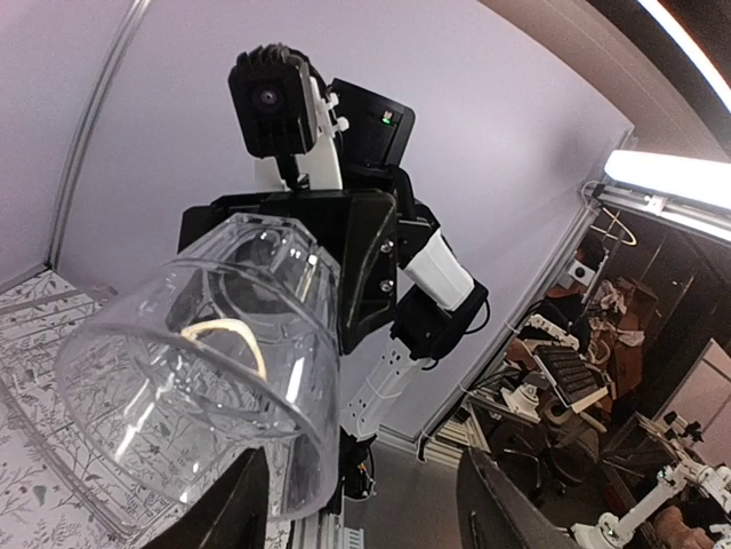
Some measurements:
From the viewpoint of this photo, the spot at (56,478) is 0.368 metres away.
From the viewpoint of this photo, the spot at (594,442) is 2.310 metres away.
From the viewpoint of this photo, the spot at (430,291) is 0.460 metres away.
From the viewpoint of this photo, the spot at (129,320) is 0.072 metres away.
